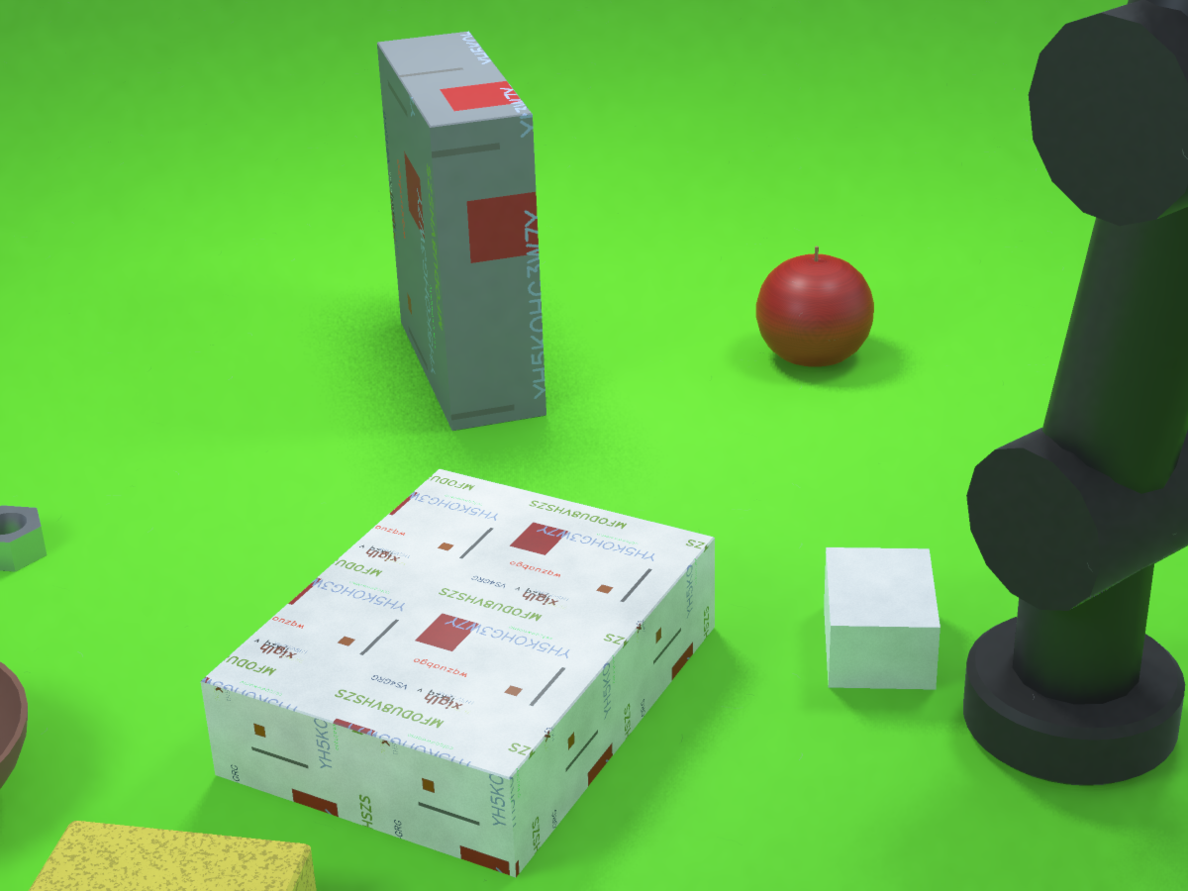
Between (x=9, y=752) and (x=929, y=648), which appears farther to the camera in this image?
(x=929, y=648)

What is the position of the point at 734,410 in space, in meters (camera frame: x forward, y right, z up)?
(1.293, 0.091, 0.023)

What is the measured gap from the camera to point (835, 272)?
1306 mm

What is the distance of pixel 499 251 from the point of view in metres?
1.227

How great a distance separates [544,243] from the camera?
1.533 metres

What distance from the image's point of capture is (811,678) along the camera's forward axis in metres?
1.039

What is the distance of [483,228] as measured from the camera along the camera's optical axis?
1.216 meters

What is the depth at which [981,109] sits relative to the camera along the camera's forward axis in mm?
1757

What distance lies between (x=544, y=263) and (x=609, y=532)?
480 millimetres

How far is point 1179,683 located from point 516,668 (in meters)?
0.325

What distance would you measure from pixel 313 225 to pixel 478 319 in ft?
1.233

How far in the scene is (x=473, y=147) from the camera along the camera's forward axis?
3.901ft

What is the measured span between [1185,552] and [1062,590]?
255 mm

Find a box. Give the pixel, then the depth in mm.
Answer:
(464, 227), 1212 mm

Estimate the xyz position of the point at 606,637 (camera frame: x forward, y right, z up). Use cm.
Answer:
(97.5, 0.6, -9.4)

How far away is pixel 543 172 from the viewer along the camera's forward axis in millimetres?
1658

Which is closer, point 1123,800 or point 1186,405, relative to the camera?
point 1186,405

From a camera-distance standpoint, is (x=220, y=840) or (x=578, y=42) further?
(x=578, y=42)
